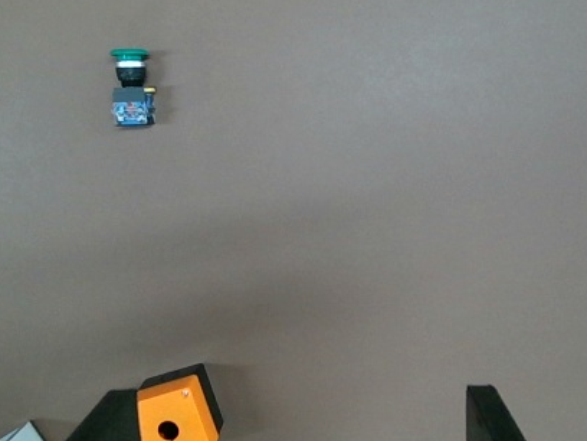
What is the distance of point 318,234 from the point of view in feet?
2.013

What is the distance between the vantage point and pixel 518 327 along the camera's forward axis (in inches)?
24.19

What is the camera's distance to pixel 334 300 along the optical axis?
24.60 inches

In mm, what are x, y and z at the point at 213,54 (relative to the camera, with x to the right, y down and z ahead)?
(-84, -176, 590)

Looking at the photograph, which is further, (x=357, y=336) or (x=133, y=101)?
(x=357, y=336)

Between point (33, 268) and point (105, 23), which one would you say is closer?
point (105, 23)

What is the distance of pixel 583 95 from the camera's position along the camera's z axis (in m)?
0.567

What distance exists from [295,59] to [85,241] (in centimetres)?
30.4

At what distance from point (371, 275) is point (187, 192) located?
8.72 inches

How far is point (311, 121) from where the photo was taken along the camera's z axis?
1.949 ft

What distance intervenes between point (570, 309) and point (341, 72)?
0.366 metres

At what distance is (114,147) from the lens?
2.017 feet

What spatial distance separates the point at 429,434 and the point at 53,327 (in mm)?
444

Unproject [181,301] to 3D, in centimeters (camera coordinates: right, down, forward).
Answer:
(-12.3, 9.0, 63.8)

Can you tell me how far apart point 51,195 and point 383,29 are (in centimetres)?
40.1

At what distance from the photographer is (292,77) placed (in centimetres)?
58.8

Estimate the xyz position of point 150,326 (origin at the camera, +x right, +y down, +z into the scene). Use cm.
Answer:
(-15.9, 11.8, 64.5)

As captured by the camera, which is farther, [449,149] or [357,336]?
[357,336]

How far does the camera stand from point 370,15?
571 millimetres

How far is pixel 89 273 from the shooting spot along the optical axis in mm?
640

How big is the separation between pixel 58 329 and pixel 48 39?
1.041ft
